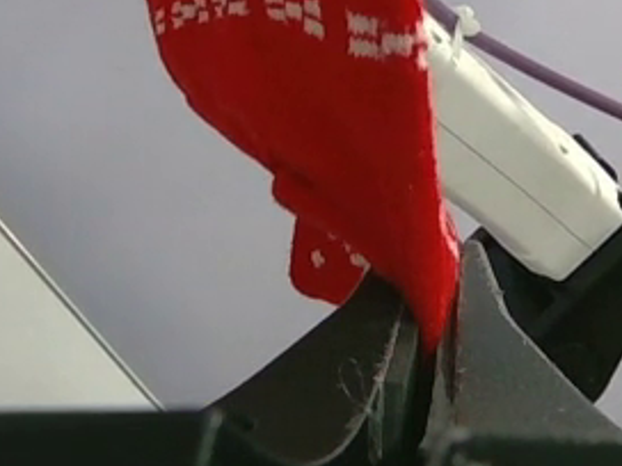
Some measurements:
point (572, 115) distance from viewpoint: 79.6 centimetres
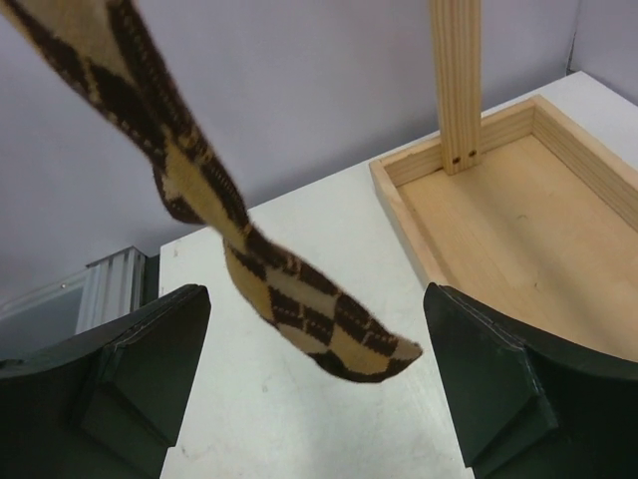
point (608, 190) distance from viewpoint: 42.0 centimetres
